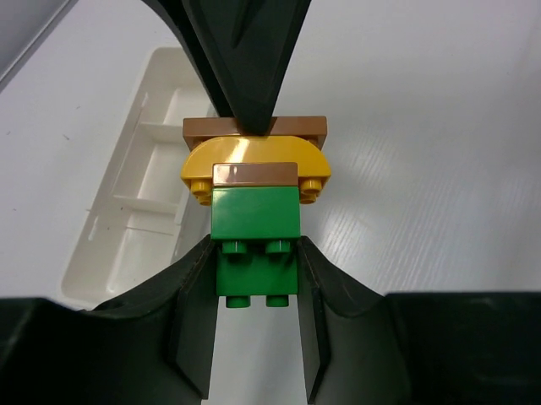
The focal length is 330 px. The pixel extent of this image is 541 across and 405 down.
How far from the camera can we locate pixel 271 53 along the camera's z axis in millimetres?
134

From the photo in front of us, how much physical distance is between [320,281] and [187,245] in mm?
237

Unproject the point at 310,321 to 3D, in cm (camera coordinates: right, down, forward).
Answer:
(1.0, 3.2, 9.0)

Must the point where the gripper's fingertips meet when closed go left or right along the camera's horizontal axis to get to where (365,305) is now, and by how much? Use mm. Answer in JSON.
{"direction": "right", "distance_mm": 27}

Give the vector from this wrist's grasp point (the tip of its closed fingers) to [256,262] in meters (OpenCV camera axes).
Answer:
(0.000, 0.005, -0.017)

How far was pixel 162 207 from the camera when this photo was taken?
0.34 m

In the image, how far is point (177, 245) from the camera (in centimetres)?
28.6

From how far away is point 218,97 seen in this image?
165mm

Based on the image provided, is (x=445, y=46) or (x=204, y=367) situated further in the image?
(x=445, y=46)

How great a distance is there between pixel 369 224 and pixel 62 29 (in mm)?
533

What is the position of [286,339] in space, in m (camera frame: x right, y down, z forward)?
(0.012, 0.122, 0.293)

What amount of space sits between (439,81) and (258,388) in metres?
0.36

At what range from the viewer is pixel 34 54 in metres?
0.49

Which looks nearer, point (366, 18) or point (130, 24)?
point (366, 18)

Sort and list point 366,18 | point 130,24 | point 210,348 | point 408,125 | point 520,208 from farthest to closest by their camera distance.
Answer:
point 130,24
point 366,18
point 408,125
point 520,208
point 210,348

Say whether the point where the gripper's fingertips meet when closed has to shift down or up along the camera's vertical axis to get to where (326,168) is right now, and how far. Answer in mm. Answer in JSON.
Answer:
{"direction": "up", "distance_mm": 33}

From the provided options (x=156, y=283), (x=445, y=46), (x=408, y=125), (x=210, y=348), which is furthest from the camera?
(x=445, y=46)

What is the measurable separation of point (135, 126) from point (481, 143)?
1.171 ft

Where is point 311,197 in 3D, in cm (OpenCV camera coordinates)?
(1.6, -0.3, 14.3)

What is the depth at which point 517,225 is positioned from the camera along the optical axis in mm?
297

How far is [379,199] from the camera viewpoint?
12.83 inches

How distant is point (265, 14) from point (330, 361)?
0.419 ft

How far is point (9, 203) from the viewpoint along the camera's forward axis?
0.40 meters

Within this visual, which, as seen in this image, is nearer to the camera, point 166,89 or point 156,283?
point 156,283

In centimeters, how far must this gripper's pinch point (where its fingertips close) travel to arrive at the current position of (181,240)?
16.2

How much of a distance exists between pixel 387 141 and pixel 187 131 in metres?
0.26

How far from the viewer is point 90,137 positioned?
413 mm
